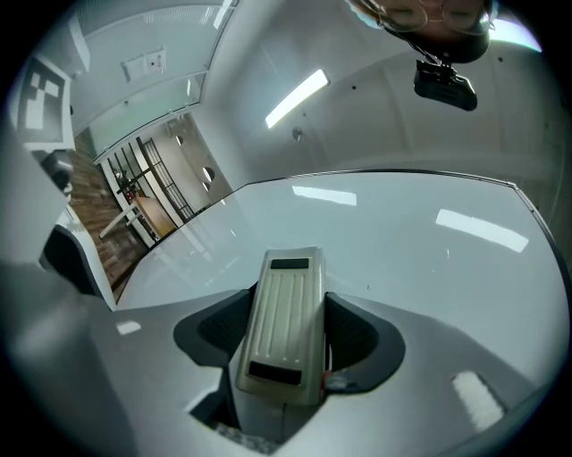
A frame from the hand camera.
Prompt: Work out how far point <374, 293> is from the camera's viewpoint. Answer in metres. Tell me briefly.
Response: Somewhere near 0.102 m.

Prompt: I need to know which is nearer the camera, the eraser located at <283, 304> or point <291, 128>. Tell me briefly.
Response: It looks like the eraser located at <283, 304> is nearer.

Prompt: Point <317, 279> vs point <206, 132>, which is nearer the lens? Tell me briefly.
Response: It looks like point <317, 279> is nearer.

